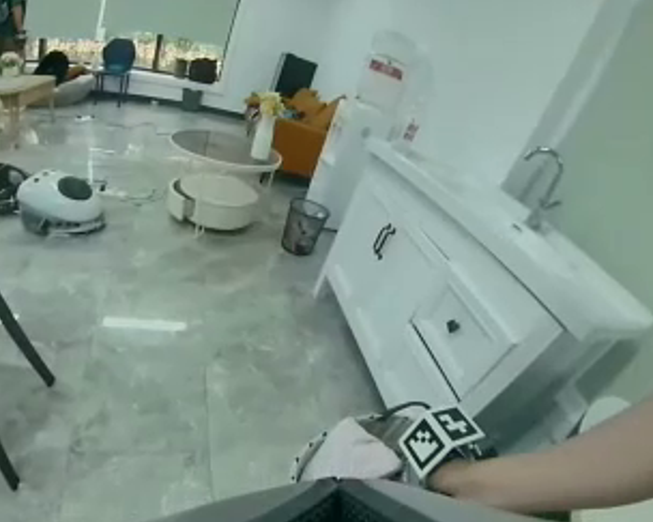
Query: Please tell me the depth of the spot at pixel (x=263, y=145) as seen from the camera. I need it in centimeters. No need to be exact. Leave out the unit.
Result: 173
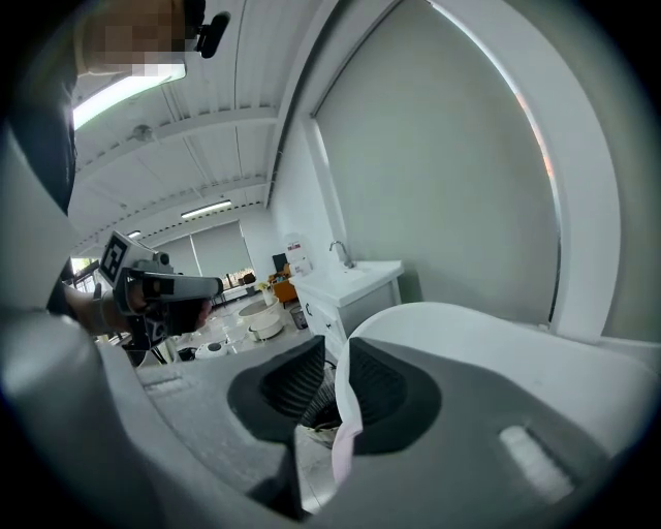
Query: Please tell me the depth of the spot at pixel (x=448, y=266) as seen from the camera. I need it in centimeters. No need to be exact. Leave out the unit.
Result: 81
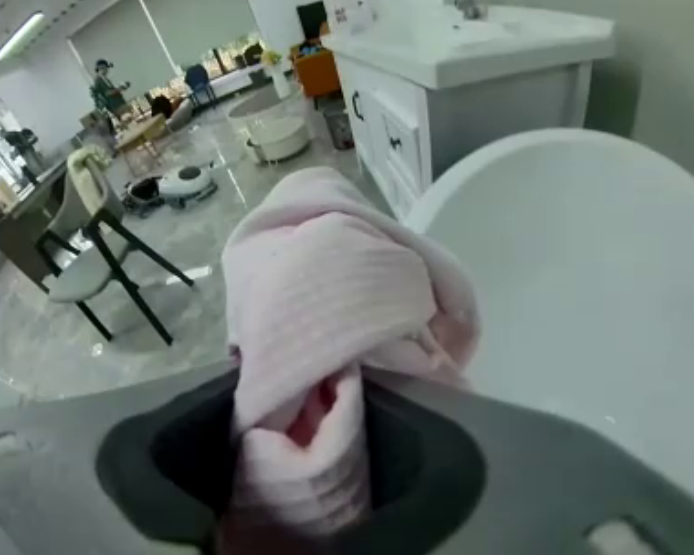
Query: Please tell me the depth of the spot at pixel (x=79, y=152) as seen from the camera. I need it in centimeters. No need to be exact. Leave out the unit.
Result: 77
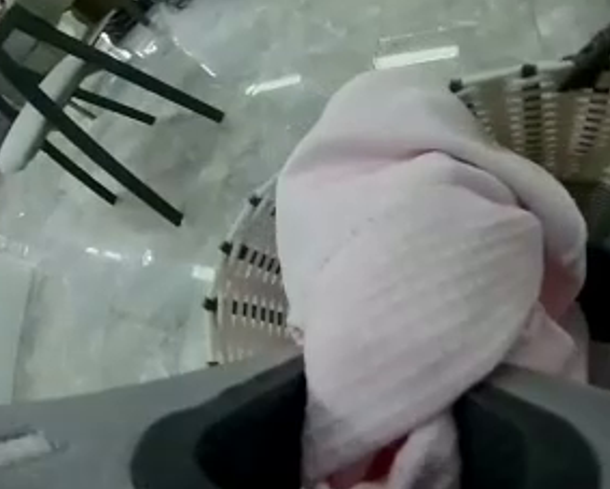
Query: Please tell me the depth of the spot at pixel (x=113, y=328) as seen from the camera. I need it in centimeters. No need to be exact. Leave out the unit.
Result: 103
